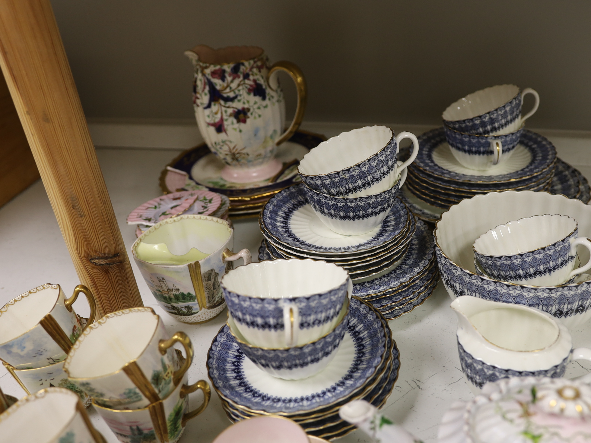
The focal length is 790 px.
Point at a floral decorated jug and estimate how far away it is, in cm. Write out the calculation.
Pixel: (243, 109)
Opposite edges: (227, 47), (261, 179)
Apparent size = sqrt((261 - 227)^2 + (179 - 47)^2) = 136 px
Physical size ≈ 14.5 cm
Depth = focal length * physical size / apparent size = 790 * 14.5 / 136 = 84.2 cm
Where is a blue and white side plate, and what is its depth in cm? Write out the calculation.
Pixel: (307, 389)
Opposite edges: (215, 388), (385, 350)
Apparent size = sqrt((385 - 215)^2 + (388 - 350)^2) = 174 px
Physical size ≈ 13.1 cm
Depth = focal length * physical size / apparent size = 790 * 13.1 / 174 = 59.5 cm
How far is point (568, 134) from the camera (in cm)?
95.6
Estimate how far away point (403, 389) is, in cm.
63.8
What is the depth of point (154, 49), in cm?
101.9
